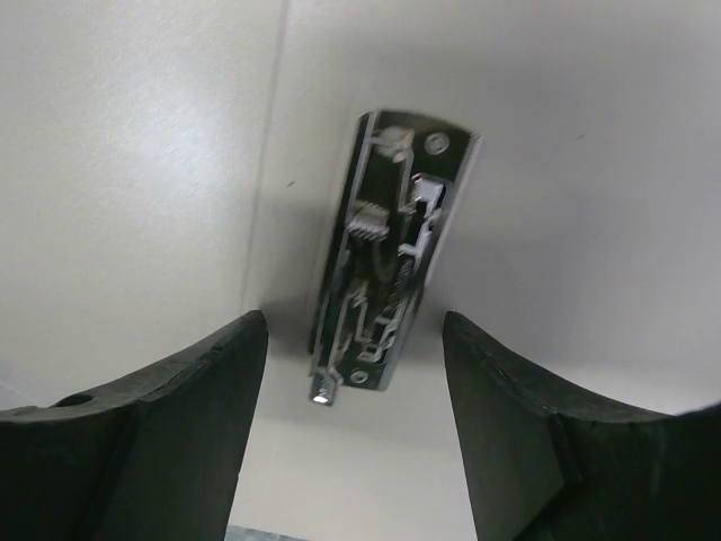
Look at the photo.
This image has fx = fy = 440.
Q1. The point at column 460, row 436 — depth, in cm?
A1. Its depth is about 12.4 centimeters.

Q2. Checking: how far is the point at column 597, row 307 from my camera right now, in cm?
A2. It's roughly 15.1 centimeters from the lens.

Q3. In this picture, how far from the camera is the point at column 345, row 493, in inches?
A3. It's roughly 7.9 inches from the lens.

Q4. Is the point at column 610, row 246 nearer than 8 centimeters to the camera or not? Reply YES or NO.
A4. NO

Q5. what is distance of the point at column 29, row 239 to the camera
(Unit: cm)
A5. I'd estimate 14.0 centimeters.

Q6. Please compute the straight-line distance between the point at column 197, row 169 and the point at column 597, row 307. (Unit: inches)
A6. It comes to 5.4 inches.

